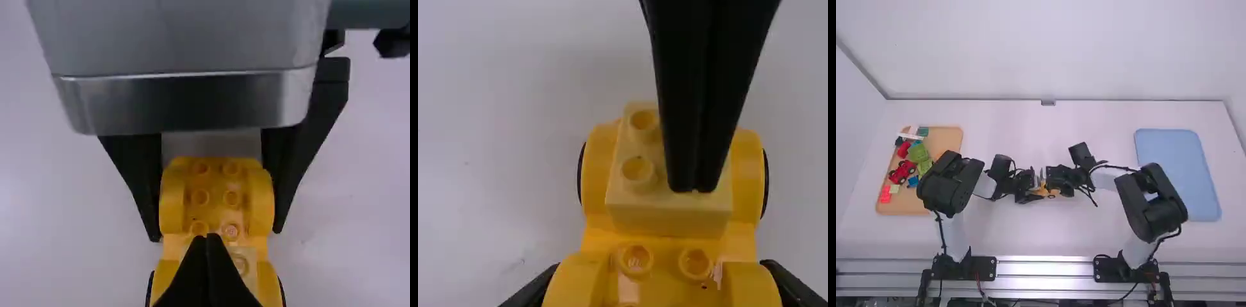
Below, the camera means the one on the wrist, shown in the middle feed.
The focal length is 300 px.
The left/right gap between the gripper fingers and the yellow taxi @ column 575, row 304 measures 2.0 cm left.
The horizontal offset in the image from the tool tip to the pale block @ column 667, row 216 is 0.1 cm right.
